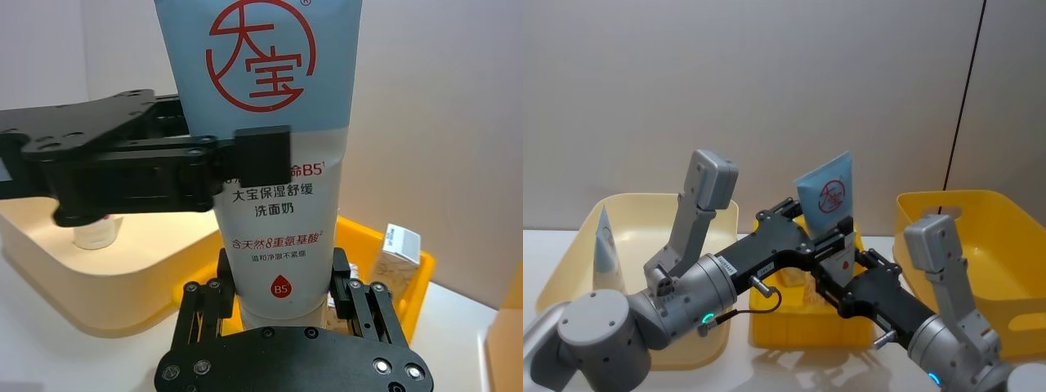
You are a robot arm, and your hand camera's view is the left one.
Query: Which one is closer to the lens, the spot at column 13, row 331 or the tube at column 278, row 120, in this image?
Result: the tube at column 278, row 120
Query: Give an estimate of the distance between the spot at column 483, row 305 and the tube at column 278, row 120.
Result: 43.7 cm
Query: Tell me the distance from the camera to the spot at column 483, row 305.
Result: 41.1 cm
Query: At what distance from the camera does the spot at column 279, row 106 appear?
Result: 11.8 cm
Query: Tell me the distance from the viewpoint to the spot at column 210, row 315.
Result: 13.7 cm
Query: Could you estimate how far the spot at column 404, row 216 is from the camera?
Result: 43.9 cm
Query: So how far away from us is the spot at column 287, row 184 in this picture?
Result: 13.2 cm
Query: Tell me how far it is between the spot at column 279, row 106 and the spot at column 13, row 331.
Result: 32.8 cm
